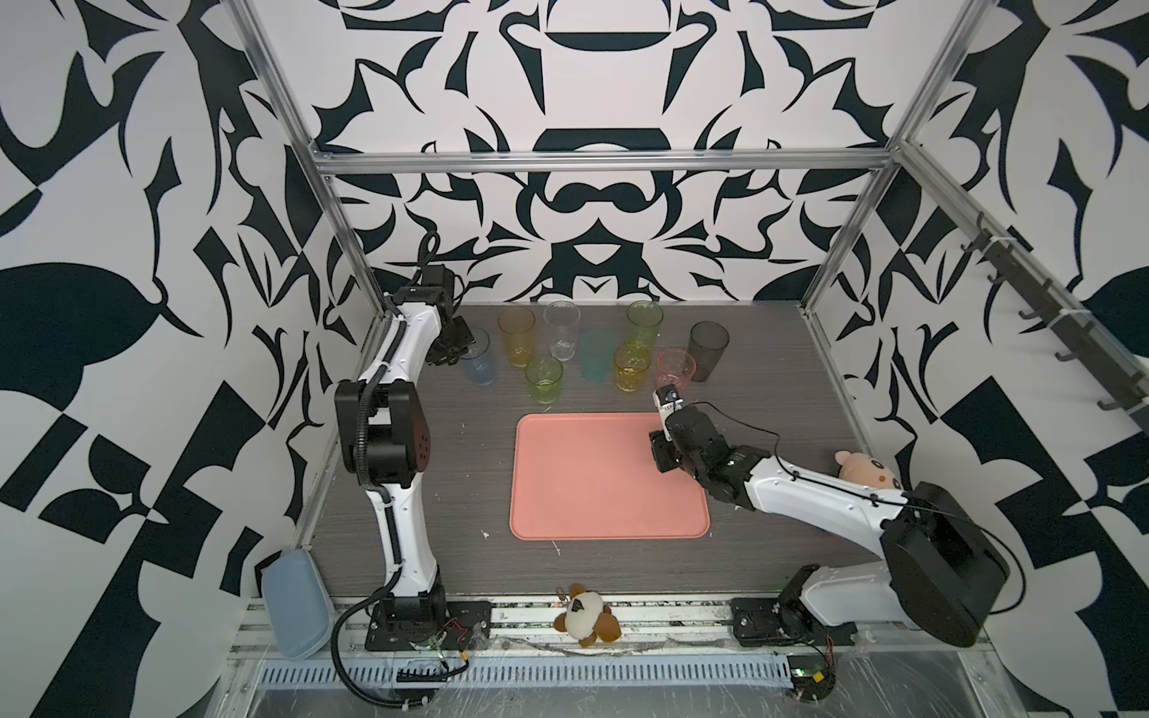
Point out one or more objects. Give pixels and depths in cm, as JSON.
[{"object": "orange translucent glass", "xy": [517, 322], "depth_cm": 101.6}, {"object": "clear glass", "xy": [562, 317], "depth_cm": 103.8}, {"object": "pink rectangular tray", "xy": [599, 481], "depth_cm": 91.3}, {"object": "teal translucent glass", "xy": [595, 346], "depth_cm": 104.3}, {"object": "yellow glass", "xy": [632, 363], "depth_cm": 107.8}, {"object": "short green glass", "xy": [544, 375], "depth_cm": 106.7}]
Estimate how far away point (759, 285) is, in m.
1.242
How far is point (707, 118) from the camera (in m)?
0.913
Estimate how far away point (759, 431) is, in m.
0.750
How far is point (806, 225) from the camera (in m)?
1.109
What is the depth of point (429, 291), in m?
0.725
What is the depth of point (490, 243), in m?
1.146
